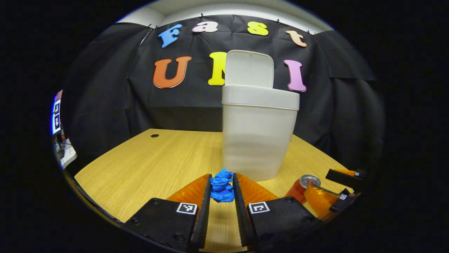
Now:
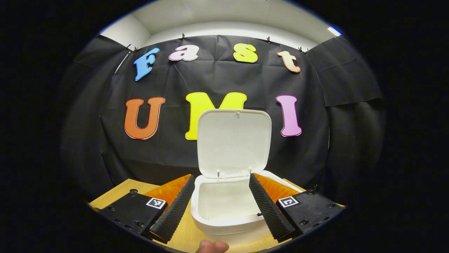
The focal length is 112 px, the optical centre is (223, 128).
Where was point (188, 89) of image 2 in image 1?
[211, 50]
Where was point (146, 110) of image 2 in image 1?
[174, 66]
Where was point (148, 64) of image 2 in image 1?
[173, 35]
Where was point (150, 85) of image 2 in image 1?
[177, 49]
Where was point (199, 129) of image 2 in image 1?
[226, 61]
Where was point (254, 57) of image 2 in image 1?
[265, 32]
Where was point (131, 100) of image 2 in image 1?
[160, 60]
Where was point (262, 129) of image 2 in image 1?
[267, 66]
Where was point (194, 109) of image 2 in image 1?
[216, 63]
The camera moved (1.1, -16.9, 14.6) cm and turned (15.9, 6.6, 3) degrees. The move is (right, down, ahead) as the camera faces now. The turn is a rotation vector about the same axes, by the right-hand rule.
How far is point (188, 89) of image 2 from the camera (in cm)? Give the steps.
In image 1: (211, 50)
Lens distortion: too large to triangulate
Depth by eye ≈ 57.8 cm
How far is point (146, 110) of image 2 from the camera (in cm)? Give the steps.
In image 1: (174, 66)
Lens distortion: too large to triangulate
Depth by eye ≈ 53.4 cm
